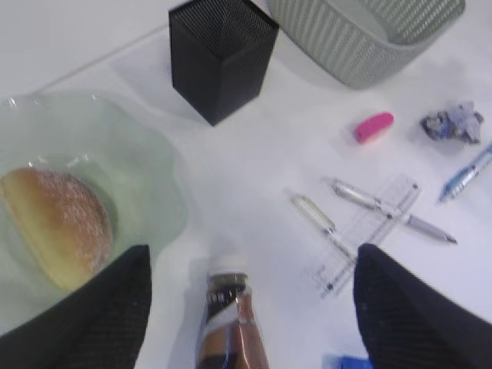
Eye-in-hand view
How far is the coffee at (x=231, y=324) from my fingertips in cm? 18.9 centimetres
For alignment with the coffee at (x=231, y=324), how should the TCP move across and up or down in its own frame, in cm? 1.5 centimetres to the left, 13.9 centimetres down
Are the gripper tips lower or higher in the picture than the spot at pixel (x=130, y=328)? higher
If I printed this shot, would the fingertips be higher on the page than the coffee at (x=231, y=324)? yes
